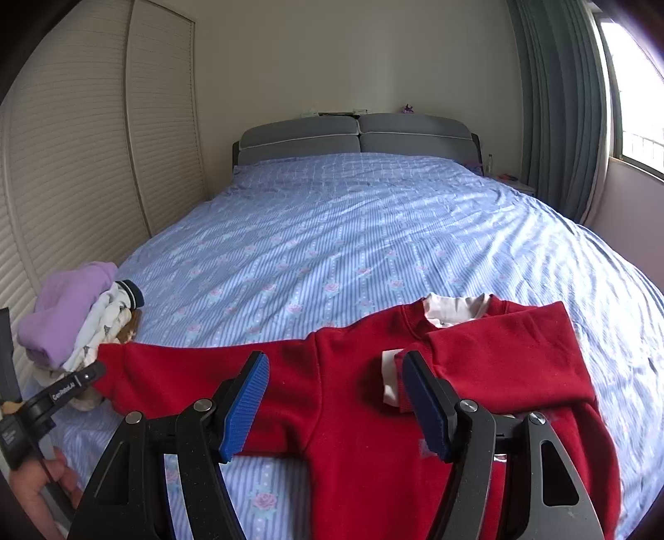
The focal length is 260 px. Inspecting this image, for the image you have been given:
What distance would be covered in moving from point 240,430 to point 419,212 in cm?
70.7

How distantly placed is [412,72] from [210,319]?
226.7 cm

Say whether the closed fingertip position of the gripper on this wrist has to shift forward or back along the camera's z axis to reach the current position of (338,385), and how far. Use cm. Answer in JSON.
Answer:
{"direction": "forward", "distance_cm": 13.0}

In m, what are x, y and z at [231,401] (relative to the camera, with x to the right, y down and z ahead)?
(-0.037, 0.041, 0.079)

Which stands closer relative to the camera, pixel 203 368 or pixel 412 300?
pixel 203 368

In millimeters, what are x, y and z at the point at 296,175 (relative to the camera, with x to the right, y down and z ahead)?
(-211, -591, 1269)

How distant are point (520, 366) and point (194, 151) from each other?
2424mm

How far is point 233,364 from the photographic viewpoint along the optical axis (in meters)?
0.283

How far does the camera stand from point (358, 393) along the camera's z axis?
25.2 centimetres

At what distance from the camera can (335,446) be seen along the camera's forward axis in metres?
0.202

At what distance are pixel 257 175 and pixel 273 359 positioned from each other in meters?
1.336

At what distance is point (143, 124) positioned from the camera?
3.438 ft

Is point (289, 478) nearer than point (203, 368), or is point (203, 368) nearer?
point (289, 478)

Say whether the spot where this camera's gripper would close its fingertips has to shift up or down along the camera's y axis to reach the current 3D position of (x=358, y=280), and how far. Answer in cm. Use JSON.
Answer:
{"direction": "up", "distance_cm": 4.6}

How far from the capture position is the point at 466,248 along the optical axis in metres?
0.480

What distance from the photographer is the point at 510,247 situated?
1.615 ft

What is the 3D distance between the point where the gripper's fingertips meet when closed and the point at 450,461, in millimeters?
80

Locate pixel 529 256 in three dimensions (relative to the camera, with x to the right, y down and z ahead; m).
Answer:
(0.436, -0.066, 0.450)

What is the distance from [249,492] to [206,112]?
2488 millimetres

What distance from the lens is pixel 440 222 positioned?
0.613m

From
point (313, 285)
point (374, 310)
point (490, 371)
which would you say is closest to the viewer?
point (490, 371)

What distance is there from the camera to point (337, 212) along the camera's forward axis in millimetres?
704

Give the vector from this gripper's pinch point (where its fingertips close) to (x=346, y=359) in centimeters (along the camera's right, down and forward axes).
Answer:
(1.1, 4.7, 15.3)

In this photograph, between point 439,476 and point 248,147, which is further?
point 248,147

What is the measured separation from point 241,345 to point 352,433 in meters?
0.179

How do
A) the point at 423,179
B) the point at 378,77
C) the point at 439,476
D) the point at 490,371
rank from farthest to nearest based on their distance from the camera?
the point at 378,77
the point at 423,179
the point at 490,371
the point at 439,476

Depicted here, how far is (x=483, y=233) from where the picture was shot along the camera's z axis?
54.7 centimetres
